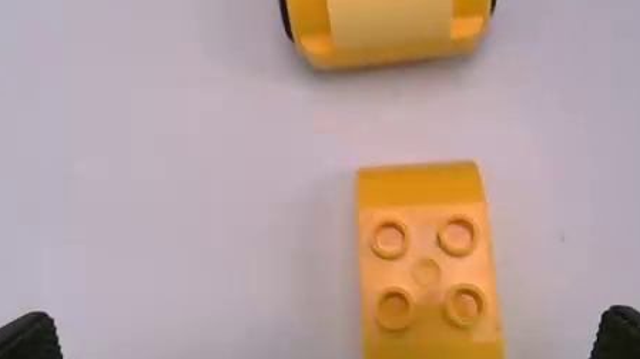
Operator: What lateral correction lines the TCP up with the block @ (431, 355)? (in mm)
Robot: 23 mm to the right
Operator: Vertical offset of the block w.r.t. gripper axis, gripper frame. (in mm)
Robot: 25 mm down
Operator: How far does the TCP still need to travel forward to reach the level of the block? (in mm)
Robot: about 20 mm
